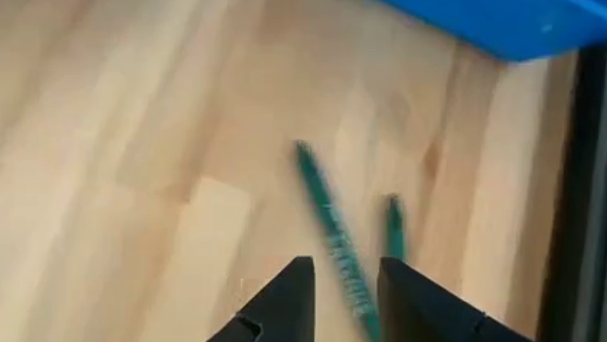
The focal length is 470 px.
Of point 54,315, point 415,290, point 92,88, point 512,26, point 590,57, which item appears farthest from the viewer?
point 590,57

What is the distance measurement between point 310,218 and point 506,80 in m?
0.120

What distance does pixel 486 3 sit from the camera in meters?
0.185

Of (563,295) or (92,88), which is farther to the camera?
(563,295)

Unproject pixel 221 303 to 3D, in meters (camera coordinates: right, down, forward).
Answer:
(-0.029, 0.047, 0.165)

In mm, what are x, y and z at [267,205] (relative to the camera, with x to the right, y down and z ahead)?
(-14, 13, 178)

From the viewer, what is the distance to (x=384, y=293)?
105 millimetres

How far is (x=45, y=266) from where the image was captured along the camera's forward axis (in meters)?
0.153

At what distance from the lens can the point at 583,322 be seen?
0.612 ft

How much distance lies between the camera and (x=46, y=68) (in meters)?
0.169

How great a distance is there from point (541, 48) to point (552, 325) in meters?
0.117

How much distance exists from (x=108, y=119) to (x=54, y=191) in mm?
31

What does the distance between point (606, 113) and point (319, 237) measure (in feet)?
0.481

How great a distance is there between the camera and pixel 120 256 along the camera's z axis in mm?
160

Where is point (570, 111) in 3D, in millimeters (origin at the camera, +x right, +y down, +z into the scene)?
(131, -29, 230)

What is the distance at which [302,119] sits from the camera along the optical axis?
0.625 ft

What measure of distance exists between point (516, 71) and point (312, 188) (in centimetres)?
12.2

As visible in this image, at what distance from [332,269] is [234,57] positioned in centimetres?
9.2

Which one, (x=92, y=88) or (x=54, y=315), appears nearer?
(x=54, y=315)

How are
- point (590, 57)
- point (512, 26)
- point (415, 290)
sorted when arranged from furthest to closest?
point (590, 57) > point (512, 26) > point (415, 290)

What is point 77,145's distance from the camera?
0.165 m

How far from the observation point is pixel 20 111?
0.534 feet

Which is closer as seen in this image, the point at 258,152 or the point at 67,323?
the point at 67,323
